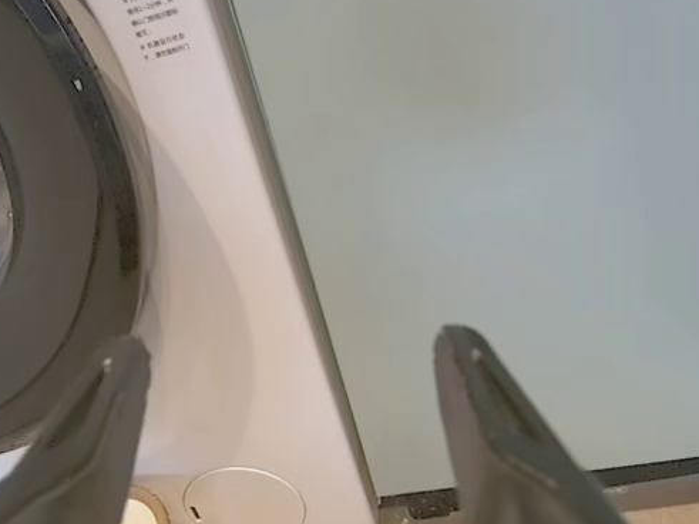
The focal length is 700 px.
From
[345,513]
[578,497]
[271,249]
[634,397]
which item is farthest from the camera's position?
[345,513]

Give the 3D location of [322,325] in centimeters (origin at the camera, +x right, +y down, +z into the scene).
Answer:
(-2.2, 4.7, 50.0)

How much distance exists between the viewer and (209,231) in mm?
444

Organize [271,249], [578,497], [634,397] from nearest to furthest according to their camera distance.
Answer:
[578,497], [271,249], [634,397]

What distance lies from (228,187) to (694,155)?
278 mm

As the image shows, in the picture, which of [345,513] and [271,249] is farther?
[345,513]

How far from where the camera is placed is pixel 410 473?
22.25 inches

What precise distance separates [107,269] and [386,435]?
0.256 meters

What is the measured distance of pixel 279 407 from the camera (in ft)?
1.730

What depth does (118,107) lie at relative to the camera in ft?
1.304

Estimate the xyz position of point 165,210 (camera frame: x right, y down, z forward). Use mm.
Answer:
(-119, -33, 436)

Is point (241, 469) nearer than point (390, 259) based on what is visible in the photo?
No

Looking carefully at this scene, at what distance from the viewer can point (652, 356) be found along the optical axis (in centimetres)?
50.3

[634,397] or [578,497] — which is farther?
[634,397]

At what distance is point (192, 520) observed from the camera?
60.5 cm

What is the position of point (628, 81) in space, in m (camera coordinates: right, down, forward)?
(0.154, -0.100, 0.397)

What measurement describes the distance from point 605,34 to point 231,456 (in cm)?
40.5

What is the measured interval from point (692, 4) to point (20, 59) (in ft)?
1.154

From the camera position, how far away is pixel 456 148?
0.415m

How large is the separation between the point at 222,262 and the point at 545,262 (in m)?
0.211

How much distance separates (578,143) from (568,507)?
1.221 feet

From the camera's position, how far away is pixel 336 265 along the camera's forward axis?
1.501 feet

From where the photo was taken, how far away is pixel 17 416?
0.481 metres
